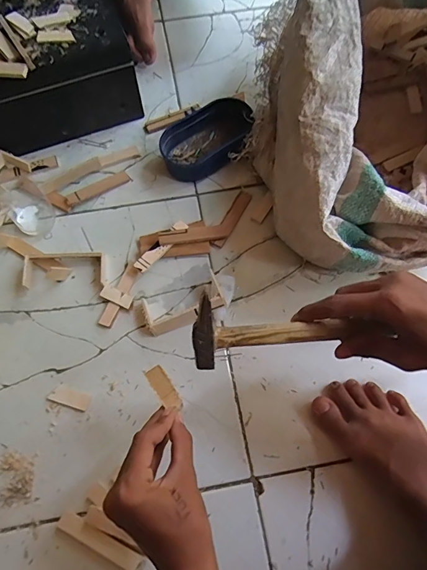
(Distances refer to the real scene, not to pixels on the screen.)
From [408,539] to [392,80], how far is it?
668 millimetres

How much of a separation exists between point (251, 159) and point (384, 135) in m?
0.221

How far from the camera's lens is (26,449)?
465mm

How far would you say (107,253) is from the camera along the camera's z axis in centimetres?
56.3

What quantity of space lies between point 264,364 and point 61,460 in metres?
0.269

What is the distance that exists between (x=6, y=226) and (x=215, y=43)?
0.494 meters

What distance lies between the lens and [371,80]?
66.7 cm

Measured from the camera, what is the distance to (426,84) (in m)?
0.646

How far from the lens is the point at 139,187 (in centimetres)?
60.3

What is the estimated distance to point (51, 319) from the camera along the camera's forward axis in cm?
52.8

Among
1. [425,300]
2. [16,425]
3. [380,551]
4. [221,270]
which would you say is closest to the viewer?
[425,300]

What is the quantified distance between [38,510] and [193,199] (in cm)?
44.8

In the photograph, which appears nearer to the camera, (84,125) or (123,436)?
(123,436)

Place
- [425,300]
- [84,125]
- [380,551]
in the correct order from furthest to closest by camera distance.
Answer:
[84,125] > [380,551] > [425,300]

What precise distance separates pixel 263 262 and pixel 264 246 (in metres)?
0.024

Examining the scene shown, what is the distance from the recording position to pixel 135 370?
1.652 ft

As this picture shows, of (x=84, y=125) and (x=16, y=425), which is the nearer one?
(x=16, y=425)

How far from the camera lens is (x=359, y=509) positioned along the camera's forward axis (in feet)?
1.433

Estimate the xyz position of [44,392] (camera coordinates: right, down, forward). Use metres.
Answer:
(-0.210, 0.134, 0.490)

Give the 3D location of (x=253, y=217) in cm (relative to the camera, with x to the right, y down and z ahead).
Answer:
(5.9, -9.9, 58.2)

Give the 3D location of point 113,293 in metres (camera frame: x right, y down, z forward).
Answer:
(-0.135, 0.011, 0.532)

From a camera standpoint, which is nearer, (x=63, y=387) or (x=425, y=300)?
(x=425, y=300)

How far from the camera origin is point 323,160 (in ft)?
1.457
